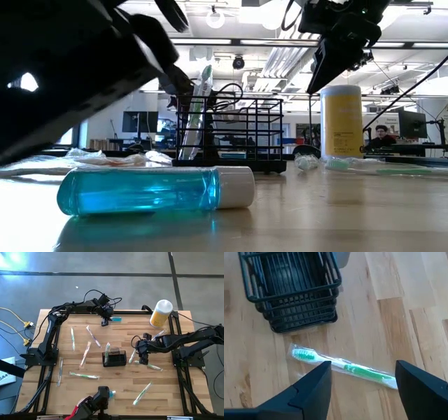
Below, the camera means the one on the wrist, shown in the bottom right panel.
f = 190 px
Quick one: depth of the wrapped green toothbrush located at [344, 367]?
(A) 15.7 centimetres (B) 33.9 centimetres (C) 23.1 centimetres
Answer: C
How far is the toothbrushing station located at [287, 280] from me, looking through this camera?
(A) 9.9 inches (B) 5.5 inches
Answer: A
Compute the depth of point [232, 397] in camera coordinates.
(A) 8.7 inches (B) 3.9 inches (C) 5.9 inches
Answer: A
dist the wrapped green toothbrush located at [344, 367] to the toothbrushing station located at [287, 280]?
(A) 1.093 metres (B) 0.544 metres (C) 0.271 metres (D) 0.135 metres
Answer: D
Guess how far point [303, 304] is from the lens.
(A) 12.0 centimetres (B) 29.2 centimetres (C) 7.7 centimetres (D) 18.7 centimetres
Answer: D
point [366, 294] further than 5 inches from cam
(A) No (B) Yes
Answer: B
